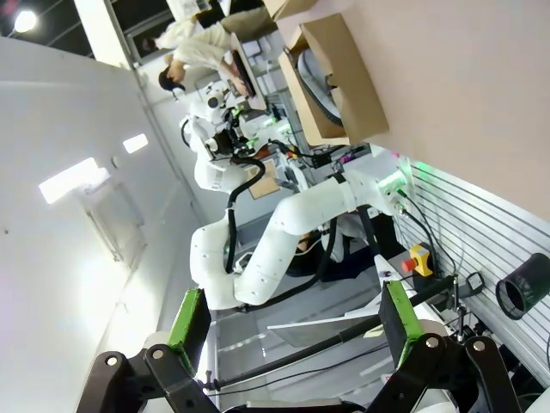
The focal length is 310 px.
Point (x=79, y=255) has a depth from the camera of 2.1 meters.
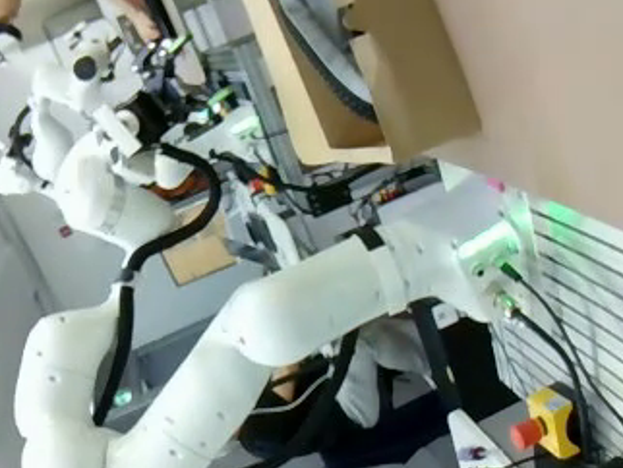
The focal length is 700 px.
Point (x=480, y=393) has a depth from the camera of 2.5 meters.
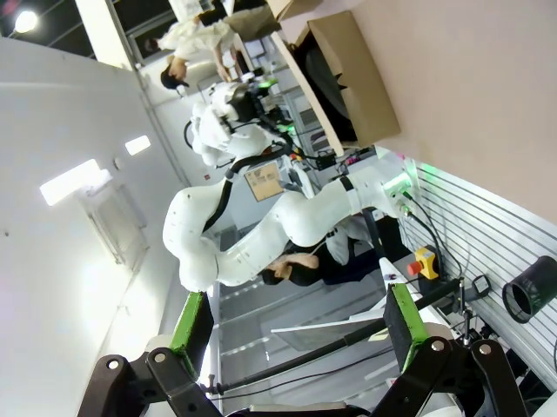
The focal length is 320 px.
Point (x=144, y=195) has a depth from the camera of 3.9 meters.
